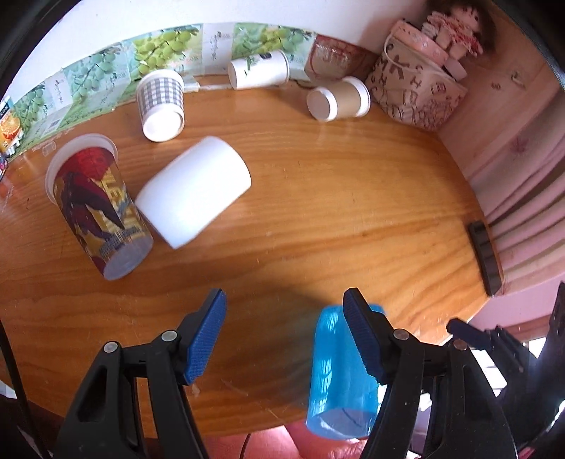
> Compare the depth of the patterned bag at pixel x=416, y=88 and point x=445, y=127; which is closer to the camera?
patterned bag at pixel x=416, y=88
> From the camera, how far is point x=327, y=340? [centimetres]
13.6
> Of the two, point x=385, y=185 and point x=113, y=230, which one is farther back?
point x=385, y=185
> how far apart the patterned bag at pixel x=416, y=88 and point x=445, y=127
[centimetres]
18.7
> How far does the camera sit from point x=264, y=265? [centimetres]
19.8
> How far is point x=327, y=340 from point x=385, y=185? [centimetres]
23.5
